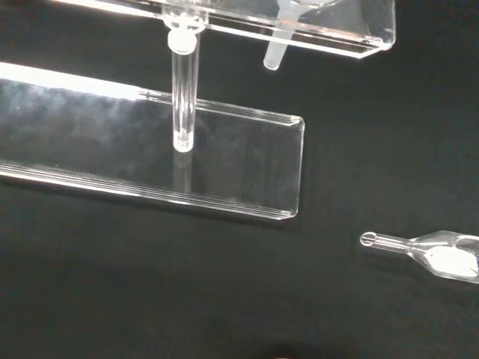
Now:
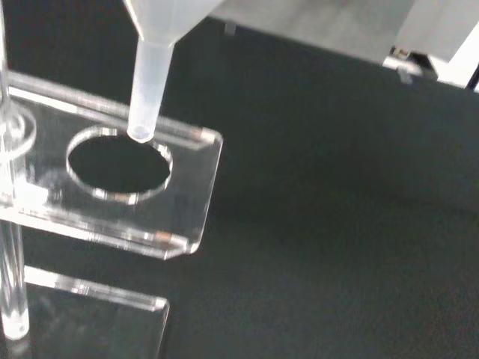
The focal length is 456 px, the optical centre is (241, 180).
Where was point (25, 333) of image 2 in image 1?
[190, 148]
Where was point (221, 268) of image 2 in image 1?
[350, 87]
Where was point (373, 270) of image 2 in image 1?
out of view
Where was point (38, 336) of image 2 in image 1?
[199, 150]
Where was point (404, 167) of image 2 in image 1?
out of view
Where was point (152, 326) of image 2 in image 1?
[292, 141]
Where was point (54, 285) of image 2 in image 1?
[202, 107]
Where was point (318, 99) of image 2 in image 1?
out of view
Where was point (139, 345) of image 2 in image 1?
[284, 157]
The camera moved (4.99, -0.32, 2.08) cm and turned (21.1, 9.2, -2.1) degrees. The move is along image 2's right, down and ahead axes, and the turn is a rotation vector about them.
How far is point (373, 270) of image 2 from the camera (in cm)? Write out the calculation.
In image 1: out of view, so can't triangulate
Depth by eye ≈ 48.2 cm
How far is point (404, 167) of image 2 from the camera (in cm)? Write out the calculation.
In image 1: out of view, so can't triangulate
Depth by eye ≈ 64.2 cm
